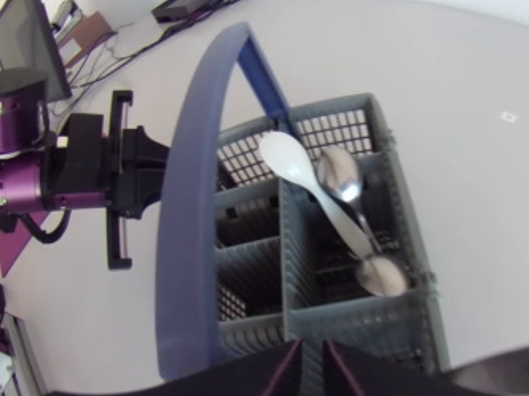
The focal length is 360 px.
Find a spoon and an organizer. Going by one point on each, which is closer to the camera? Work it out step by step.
Spoon: at (284, 153), depth ≈ 22.9 cm
Organizer: at (293, 296), depth ≈ 20.0 cm
Comparison: 20.0 < 22.9
Answer: organizer
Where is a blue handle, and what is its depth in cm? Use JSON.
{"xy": [184, 269], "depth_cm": 9.5}
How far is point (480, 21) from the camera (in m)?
0.48
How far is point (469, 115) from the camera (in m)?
0.38
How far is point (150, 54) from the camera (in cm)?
78.3
